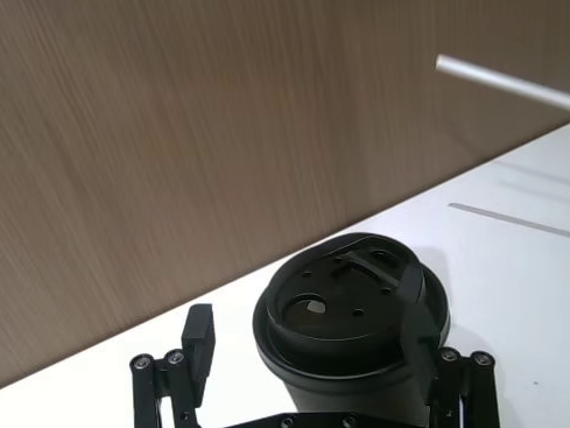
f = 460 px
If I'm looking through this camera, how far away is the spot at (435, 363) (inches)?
5.4 in.
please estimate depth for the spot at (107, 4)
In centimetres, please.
29.0 cm.
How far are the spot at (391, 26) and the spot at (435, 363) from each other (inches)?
12.3 in.
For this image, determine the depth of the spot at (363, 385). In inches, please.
6.5 in.
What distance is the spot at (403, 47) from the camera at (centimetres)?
38.6 cm.
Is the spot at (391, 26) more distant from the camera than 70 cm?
Nope.
